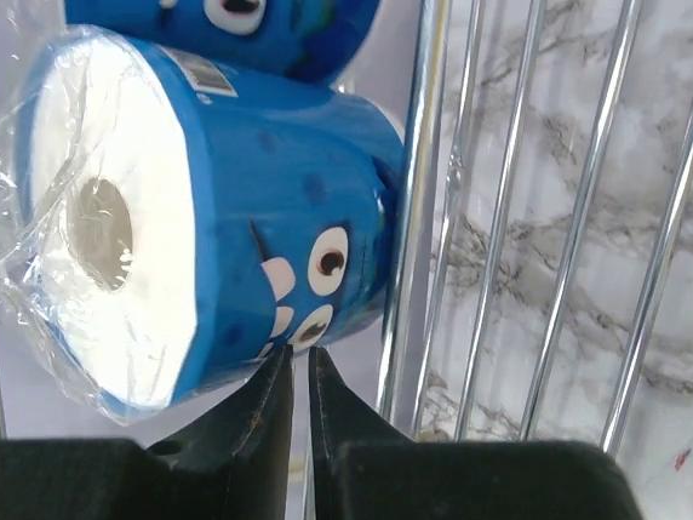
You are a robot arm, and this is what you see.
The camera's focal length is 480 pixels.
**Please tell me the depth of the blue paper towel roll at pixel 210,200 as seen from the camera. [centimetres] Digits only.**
11.3

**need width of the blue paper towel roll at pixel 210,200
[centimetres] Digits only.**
12.3

